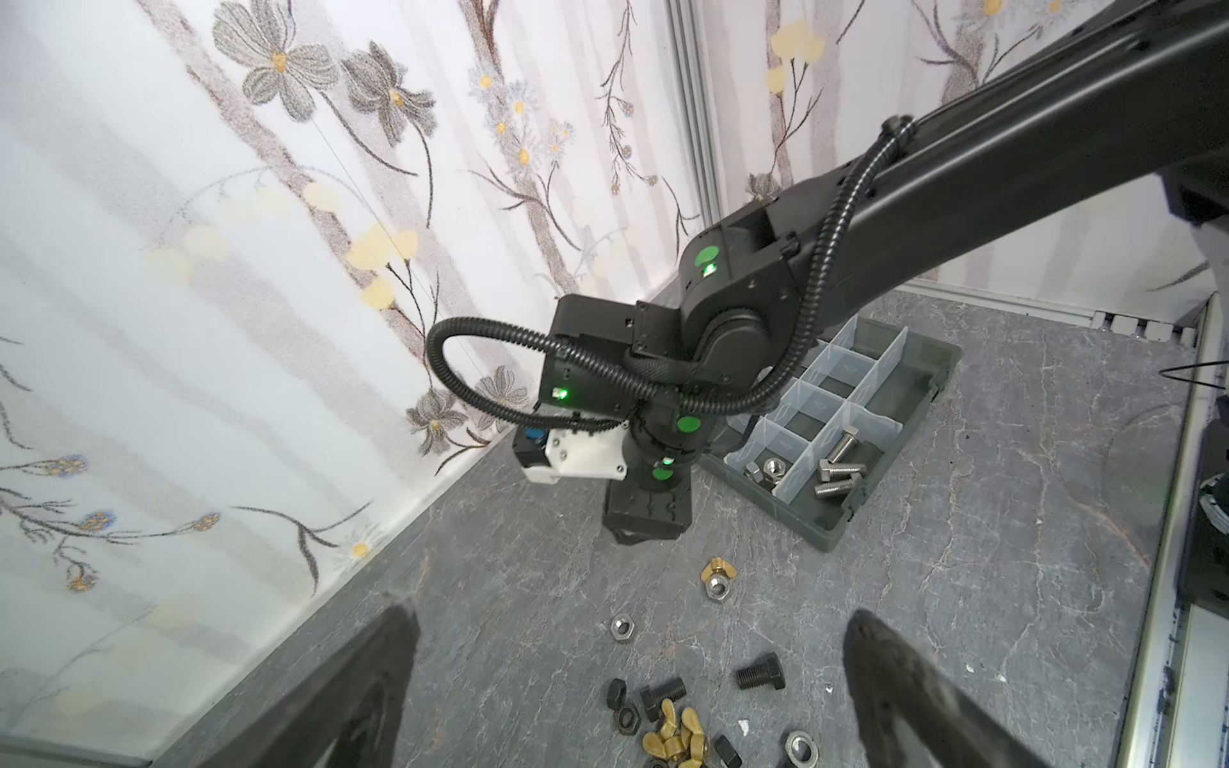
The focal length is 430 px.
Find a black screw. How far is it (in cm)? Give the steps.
Location: (765, 673)
Opposite edges: (736, 680), (781, 669)
Apparent size = √((781 - 736)² + (680 - 669)²) = 46 px
Physical size ≈ 4.1 cm
Depth = focal length · physical size / apparent size = 430 · 4.1 / 46 = 38.3 cm
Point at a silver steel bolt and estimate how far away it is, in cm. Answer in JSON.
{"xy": [847, 443], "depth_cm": 50.4}
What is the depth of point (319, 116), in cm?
46.1
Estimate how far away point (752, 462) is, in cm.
52.7
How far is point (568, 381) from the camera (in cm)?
24.3
